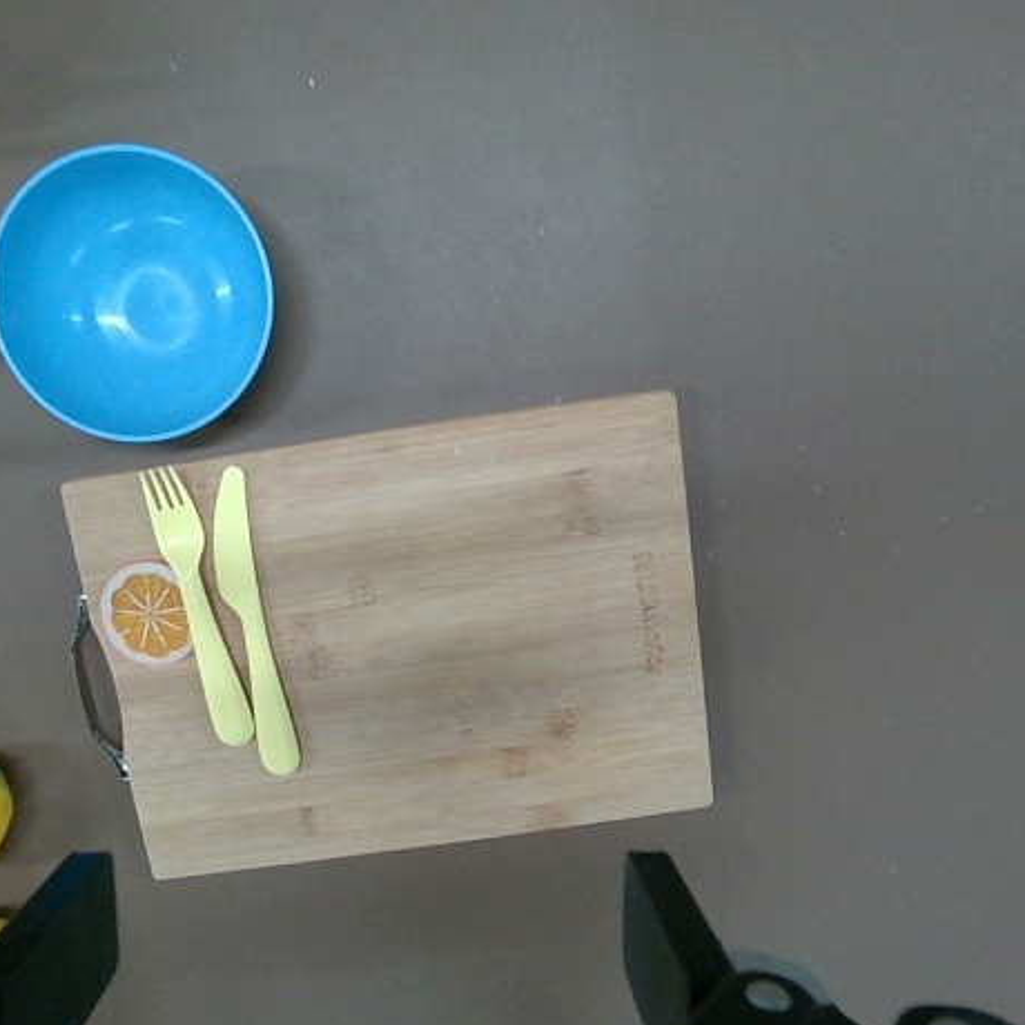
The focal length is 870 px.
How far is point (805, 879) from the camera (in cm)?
51.5
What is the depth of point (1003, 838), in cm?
51.0
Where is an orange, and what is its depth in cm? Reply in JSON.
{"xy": [143, 613], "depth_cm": 46.8}
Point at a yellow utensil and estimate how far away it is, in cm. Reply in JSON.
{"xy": [179, 529], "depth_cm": 45.9}
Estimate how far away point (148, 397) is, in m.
0.439
